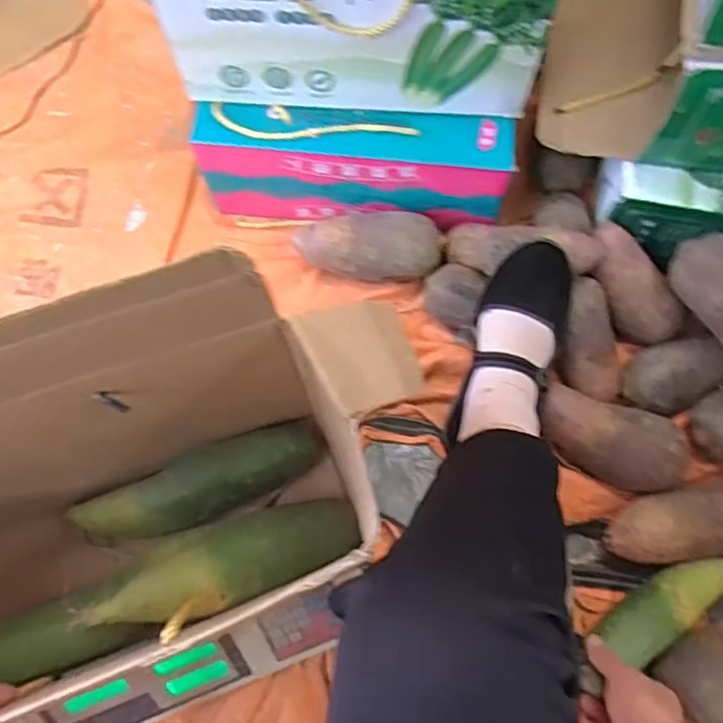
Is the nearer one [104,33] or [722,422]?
[722,422]

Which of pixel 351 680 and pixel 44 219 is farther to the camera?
pixel 44 219

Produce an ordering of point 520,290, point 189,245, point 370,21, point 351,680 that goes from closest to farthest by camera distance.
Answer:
1. point 351,680
2. point 370,21
3. point 520,290
4. point 189,245

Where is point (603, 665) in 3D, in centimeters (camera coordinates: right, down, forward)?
(21.0, 26.3, 54.8)

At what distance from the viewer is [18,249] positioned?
772 millimetres

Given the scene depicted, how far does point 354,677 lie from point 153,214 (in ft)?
2.128

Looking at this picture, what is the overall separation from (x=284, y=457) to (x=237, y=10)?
39.9 centimetres

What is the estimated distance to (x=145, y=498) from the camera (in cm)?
53.2

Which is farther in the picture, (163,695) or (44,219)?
(44,219)

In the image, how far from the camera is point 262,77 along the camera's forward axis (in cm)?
63.4

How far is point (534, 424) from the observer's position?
0.590 meters

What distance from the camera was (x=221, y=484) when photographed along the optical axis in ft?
1.722

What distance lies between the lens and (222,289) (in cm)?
27.9

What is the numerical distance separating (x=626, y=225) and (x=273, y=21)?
402 mm

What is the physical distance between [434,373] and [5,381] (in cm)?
47.0

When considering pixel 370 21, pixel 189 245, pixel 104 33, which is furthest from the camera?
pixel 104 33

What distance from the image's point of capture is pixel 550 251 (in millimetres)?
614

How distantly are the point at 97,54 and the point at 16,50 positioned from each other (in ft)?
0.510

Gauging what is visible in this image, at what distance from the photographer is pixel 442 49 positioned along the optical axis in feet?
1.918

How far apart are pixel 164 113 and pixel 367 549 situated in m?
0.730

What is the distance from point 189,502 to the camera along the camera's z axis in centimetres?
52.0

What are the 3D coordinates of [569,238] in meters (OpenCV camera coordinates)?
(0.211, -0.124, 0.639)

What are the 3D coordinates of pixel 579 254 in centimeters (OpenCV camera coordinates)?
(22.0, -10.8, 63.9)
